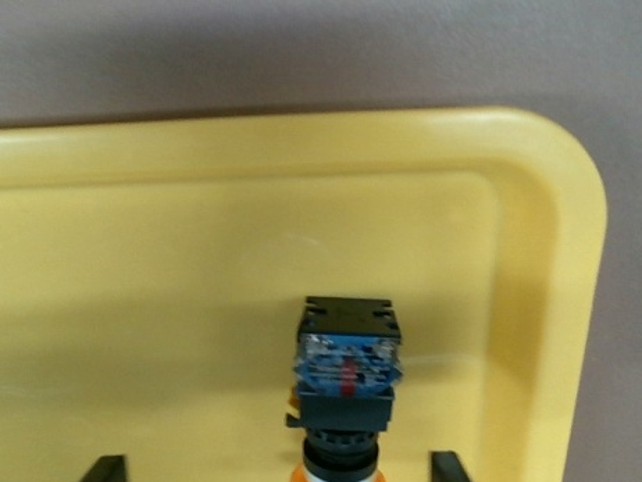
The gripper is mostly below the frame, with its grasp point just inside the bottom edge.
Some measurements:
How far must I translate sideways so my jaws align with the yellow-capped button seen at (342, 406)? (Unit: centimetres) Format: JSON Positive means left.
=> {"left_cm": -2.0}
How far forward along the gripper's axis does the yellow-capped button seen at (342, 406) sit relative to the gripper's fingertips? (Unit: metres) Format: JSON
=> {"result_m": 0.020}
